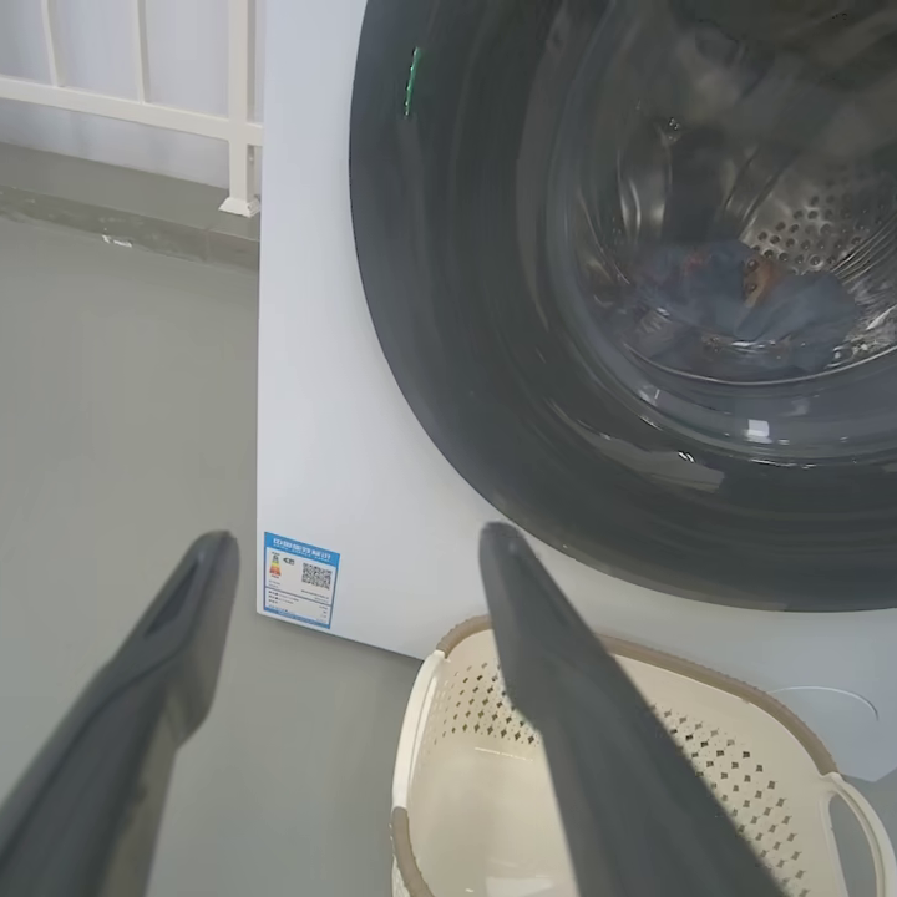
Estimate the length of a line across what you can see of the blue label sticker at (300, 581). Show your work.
Physical size ≈ 6.1 cm
Endpoints: (264, 572), (334, 590)
Size in the image = √((334 - 264)² + (590 - 572)²) = 72 px
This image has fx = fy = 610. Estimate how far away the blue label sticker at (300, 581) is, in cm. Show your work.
Depth = focal length · physical size / size in the image = 610 · 6.1 / 72 = 51.7 cm
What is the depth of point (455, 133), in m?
0.28
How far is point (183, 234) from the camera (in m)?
1.07
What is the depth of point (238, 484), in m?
0.71
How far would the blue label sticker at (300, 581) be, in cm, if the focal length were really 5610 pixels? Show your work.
Depth = focal length · physical size / size in the image = 5610 · 6.1 / 72 = 475.3 cm
